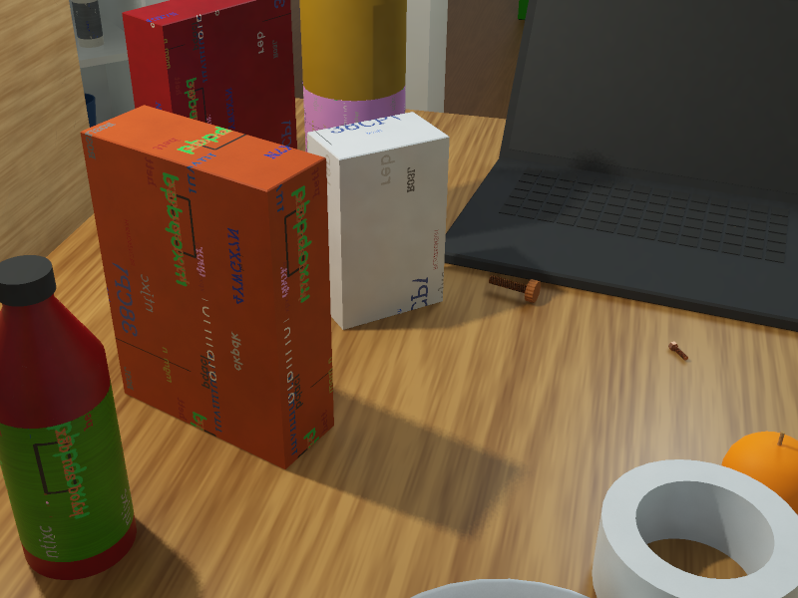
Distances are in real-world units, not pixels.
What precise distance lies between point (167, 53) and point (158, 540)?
0.447 meters

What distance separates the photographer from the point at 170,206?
60.9 cm

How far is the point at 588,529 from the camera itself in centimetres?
62.4

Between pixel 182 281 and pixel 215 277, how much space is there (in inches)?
1.29

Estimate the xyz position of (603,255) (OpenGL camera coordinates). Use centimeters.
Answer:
(18.4, 3.9, -89.4)

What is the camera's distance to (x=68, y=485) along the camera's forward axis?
54.8cm

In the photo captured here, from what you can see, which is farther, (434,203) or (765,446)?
(434,203)

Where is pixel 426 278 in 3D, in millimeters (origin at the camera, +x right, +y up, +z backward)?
(23, 17, -826)

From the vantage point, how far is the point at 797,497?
0.598m

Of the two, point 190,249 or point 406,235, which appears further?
point 406,235

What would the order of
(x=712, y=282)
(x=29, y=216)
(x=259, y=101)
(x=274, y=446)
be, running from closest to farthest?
(x=274, y=446), (x=712, y=282), (x=259, y=101), (x=29, y=216)

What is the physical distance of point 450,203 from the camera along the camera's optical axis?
1.004m

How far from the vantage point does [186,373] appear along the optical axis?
0.680m

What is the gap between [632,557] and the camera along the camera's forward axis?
1.775ft

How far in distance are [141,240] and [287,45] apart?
1.311 ft

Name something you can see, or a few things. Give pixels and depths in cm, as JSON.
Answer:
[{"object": "box", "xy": [216, 277], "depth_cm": 61.5}]

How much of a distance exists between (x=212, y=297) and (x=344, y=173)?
16.3 centimetres

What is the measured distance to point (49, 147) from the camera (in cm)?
126.6
